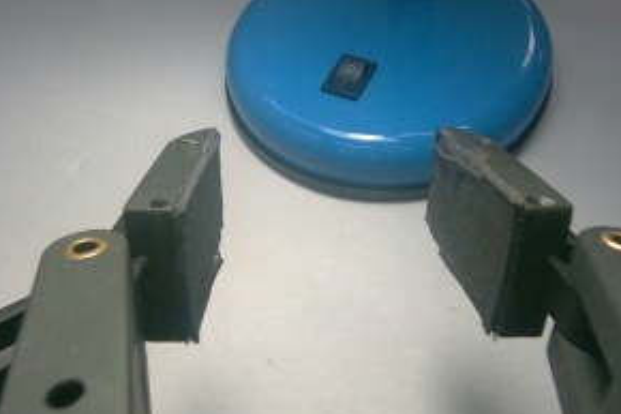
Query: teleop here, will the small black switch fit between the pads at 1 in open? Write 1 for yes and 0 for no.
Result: 1
